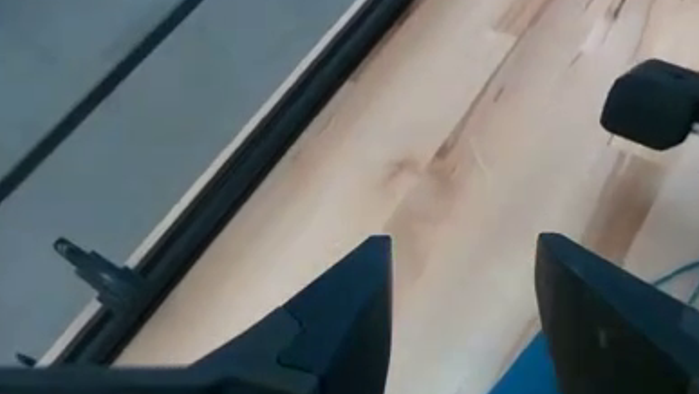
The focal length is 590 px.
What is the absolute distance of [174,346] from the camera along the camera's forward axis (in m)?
0.366

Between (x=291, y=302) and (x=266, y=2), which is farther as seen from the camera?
(x=266, y=2)

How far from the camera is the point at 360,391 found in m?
0.076

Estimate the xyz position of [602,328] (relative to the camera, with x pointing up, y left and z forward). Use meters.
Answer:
(-0.017, -0.034, 0.076)

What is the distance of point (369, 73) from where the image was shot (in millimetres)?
428

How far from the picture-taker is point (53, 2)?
2235mm

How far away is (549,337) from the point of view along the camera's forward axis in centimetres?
9.6

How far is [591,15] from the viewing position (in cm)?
39.3

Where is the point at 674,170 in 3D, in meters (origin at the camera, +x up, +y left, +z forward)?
(0.015, -0.188, 0.320)

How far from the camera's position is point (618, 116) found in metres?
0.259

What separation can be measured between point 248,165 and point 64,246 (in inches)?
4.74

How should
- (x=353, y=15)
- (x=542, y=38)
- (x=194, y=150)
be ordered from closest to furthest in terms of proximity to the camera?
(x=542, y=38) < (x=353, y=15) < (x=194, y=150)

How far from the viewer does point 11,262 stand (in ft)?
5.424

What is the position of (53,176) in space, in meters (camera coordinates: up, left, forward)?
(0.063, 0.839, 1.770)

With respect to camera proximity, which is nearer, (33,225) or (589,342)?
(589,342)

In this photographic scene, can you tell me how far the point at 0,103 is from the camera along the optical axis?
2015 millimetres

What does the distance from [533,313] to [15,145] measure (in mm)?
1942

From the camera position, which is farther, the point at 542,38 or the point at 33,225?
the point at 33,225

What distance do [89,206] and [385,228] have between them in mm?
1489

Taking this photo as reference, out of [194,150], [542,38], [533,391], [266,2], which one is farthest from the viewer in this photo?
[266,2]

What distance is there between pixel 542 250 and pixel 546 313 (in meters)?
0.011

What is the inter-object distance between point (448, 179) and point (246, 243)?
0.445ft

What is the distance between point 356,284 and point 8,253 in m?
1.830
